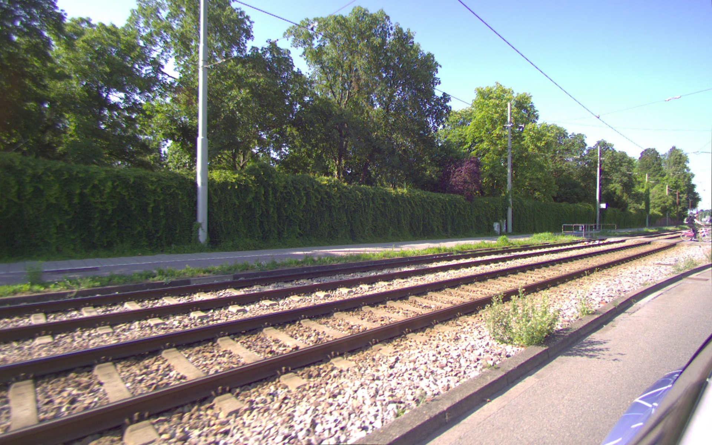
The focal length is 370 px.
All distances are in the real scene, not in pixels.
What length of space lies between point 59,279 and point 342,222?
12.0 meters

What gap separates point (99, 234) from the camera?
37.5ft

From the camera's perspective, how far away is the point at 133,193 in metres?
12.0

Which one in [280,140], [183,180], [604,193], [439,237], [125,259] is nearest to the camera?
[125,259]

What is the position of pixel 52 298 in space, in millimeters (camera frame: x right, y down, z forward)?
(-5360, 1383, 6600)

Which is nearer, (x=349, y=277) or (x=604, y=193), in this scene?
(x=349, y=277)

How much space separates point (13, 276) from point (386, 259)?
9680 mm

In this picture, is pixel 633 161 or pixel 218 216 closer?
pixel 218 216

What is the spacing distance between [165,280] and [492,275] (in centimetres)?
793

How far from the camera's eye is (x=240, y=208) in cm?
1452

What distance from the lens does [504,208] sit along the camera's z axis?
98.1ft

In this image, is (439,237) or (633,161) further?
(633,161)

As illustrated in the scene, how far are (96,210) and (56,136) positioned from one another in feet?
98.0

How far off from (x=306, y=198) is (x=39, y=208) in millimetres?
9229

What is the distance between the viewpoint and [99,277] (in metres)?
7.59

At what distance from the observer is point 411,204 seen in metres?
21.7

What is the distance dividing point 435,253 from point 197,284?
9.31 meters

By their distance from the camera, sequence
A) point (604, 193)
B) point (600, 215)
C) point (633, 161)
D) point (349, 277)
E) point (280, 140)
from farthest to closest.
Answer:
1. point (633, 161)
2. point (604, 193)
3. point (600, 215)
4. point (280, 140)
5. point (349, 277)

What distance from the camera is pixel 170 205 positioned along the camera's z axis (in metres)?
12.8

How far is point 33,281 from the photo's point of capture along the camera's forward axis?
275 inches

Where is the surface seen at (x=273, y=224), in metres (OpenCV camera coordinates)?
(-3.26, 0.26, 15.53)

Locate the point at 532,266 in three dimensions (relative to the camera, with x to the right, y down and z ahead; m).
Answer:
(5.66, 1.43, 11.51)

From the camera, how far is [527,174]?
35.1 m
